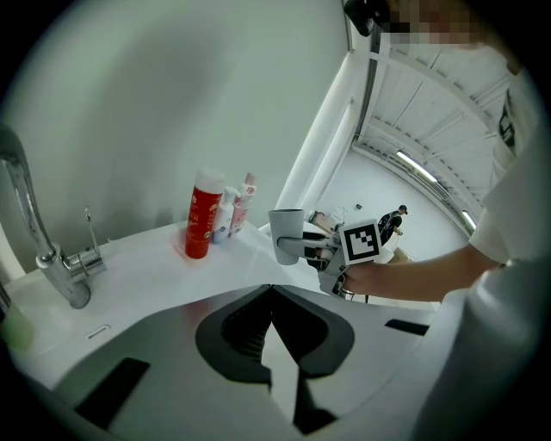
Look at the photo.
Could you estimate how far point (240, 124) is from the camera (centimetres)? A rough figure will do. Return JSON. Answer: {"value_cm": 42}
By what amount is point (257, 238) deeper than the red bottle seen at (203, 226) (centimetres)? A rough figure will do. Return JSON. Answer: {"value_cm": 21}
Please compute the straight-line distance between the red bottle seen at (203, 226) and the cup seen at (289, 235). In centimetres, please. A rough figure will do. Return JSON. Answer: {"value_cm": 18}
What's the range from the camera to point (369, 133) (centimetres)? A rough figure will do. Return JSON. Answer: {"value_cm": 238}
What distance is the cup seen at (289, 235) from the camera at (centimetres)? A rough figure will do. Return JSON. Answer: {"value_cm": 27}
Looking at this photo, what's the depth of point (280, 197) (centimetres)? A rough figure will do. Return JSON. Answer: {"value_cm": 124}
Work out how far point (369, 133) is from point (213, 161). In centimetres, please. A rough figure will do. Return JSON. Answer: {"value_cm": 372}
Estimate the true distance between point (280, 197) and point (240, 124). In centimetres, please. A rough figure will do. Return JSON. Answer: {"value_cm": 85}
